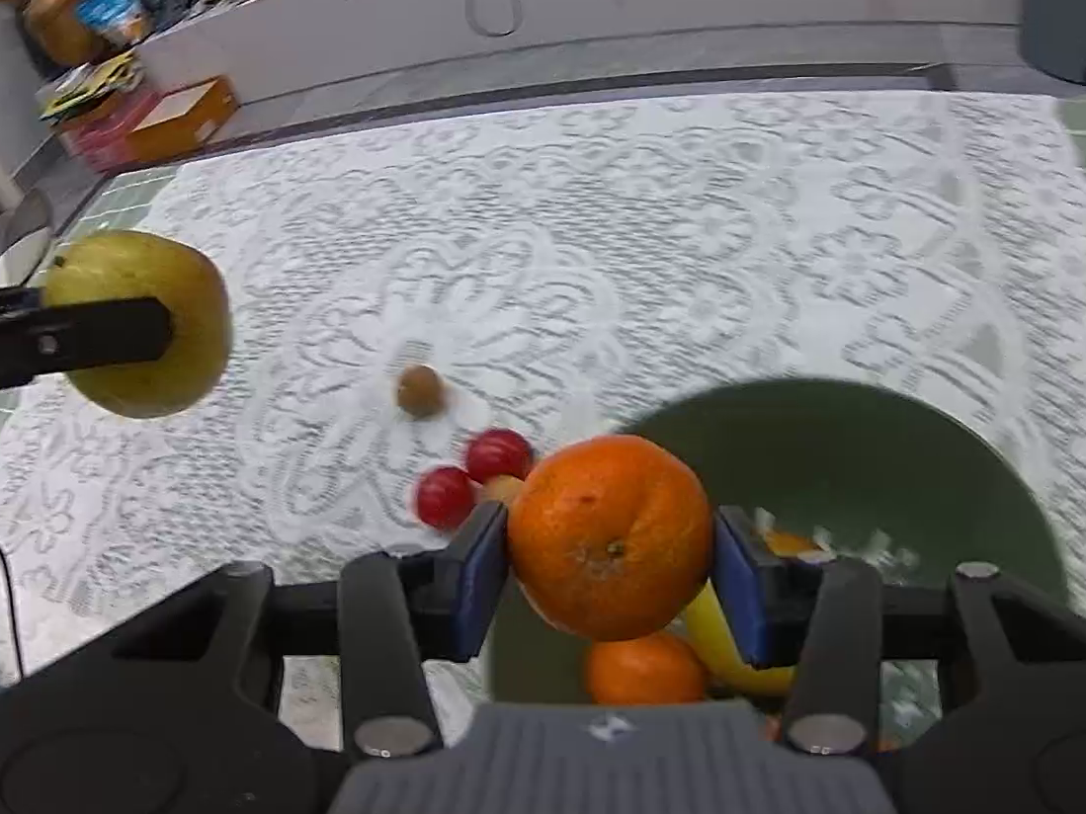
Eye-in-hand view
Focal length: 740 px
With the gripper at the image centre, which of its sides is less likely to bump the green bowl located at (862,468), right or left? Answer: Left
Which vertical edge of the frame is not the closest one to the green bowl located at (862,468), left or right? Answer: Left
